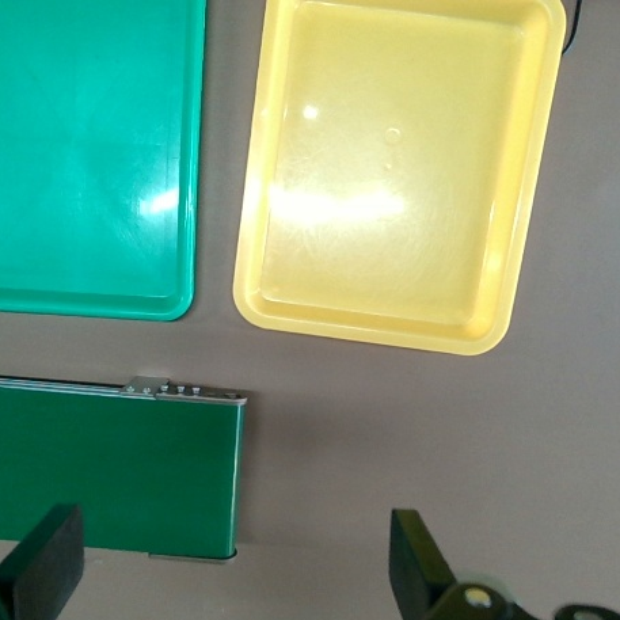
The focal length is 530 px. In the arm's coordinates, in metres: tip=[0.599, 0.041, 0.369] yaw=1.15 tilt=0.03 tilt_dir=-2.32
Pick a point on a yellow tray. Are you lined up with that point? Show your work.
Yellow tray: pixel (403, 109)
Going straight down, the gripper lands at: (274, 348)
Error right in the image ≈ 0.126 m
Error up in the image ≈ 0.231 m
Image right, in the arm's axes = (cos(yaw), sin(yaw)) = (cos(1.15), sin(1.15)) = (0.408, 0.913)
Image up, in the arm's axes = (-sin(yaw), cos(yaw)) = (-0.913, 0.408)
Move = error right × image right + error up × image up = 0.126 × (0.408, 0.913) + 0.231 × (-0.913, 0.408) = (-0.159, 0.209) m
Target = tip + move = (0.599, 0.041) + (-0.159, 0.209) = (0.440, 0.250) m
Distance to move = √((-0.159)² + 0.209²) = 0.263 m
Lined up (within 0.02 m)? 0.263 ≥ 0.02, so no
